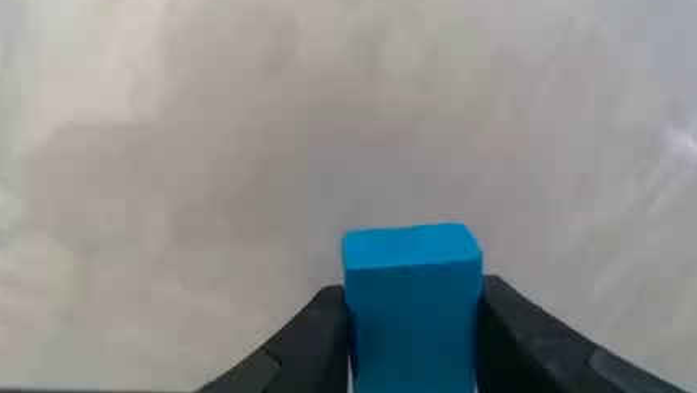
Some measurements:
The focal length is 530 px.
Taking the blue block at (x=414, y=344) as the reference, the bare worktop at (x=300, y=92) is farther away by 4 centimeters.
Out of pixel (x=660, y=188) and pixel (x=35, y=4), closest to the camera is pixel (x=35, y=4).
distance from the blue block at (x=414, y=344) to the bare worktop at (x=300, y=92) is roughly 7 centimeters
Straight-line distance, pixel (x=427, y=346) to pixel (x=660, y=188): 11 centimeters.
